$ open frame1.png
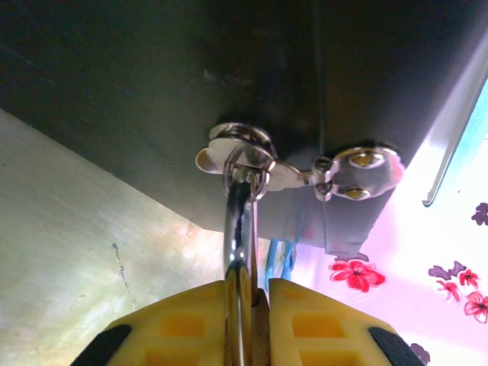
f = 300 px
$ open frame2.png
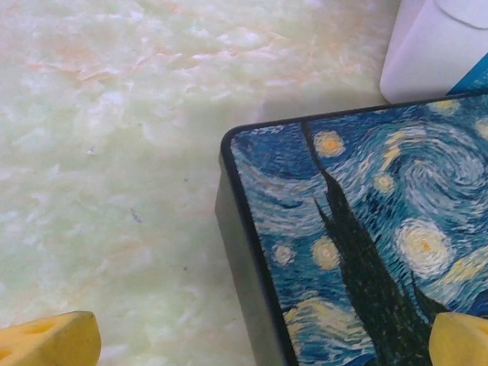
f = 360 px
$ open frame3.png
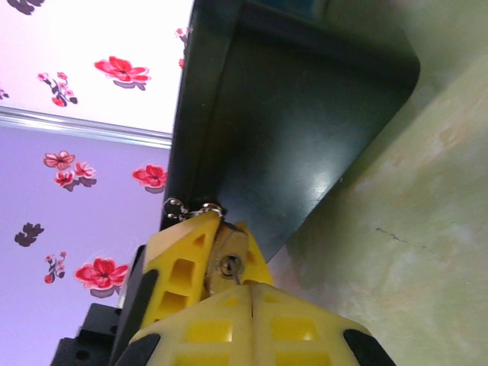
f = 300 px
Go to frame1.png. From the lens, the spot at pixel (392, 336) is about 5.9 cm away.
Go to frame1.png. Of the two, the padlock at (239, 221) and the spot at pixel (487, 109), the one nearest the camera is the padlock at (239, 221).
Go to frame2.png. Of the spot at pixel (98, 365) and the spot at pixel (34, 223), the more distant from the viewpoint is the spot at pixel (34, 223).
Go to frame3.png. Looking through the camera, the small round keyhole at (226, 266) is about 11.8 cm away.
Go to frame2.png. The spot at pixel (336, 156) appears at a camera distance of 19.6 cm.
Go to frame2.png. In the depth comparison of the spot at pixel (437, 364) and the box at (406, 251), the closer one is the spot at pixel (437, 364).
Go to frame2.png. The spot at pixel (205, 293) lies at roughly 23.5 cm from the camera.
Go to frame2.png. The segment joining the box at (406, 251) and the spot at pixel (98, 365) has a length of 18.5 cm.
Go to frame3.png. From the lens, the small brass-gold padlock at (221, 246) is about 11.9 cm away.
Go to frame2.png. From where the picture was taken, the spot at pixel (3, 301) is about 21.8 cm away.
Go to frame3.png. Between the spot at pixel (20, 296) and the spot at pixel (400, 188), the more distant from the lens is the spot at pixel (20, 296).
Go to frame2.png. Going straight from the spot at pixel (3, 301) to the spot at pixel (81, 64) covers 19.1 cm.
